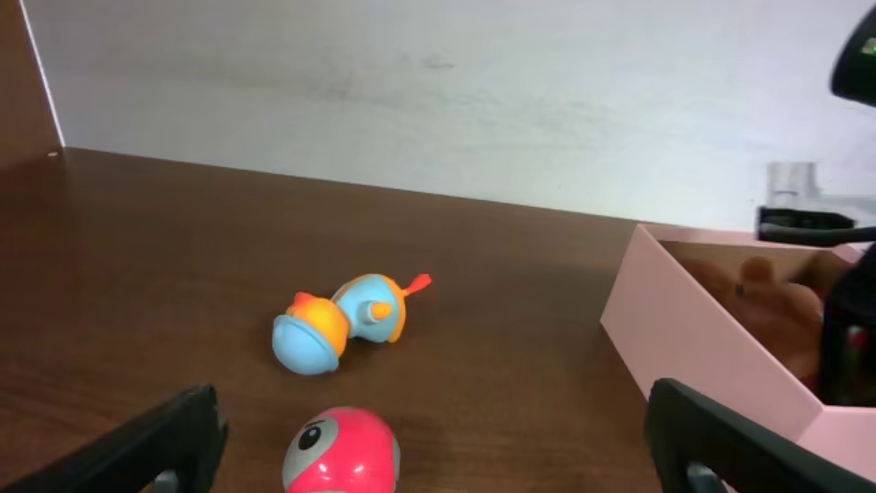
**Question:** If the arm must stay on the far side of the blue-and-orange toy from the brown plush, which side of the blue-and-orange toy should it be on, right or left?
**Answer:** left

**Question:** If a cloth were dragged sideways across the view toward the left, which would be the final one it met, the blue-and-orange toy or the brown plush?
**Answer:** the blue-and-orange toy

